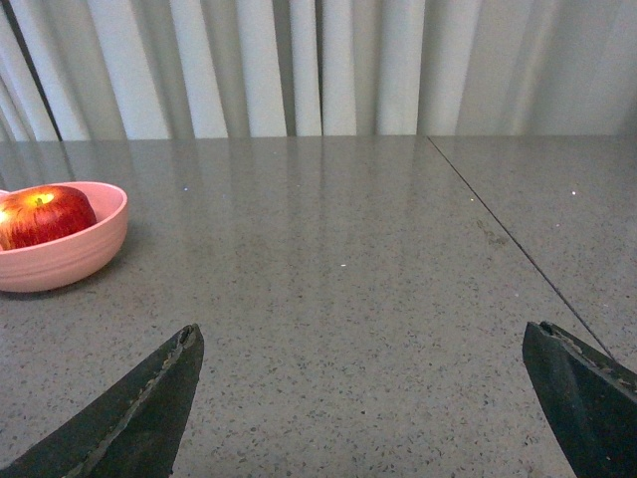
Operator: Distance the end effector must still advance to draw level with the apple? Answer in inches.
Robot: 7.8 inches
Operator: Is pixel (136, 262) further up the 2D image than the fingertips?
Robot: Yes
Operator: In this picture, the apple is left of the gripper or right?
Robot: Left
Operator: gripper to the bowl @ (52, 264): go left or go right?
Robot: Left
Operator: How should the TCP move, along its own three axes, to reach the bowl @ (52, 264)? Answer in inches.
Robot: Left by 7.8 inches; down by 3.3 inches; forward by 6.2 inches
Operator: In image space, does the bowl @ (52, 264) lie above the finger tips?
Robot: Yes
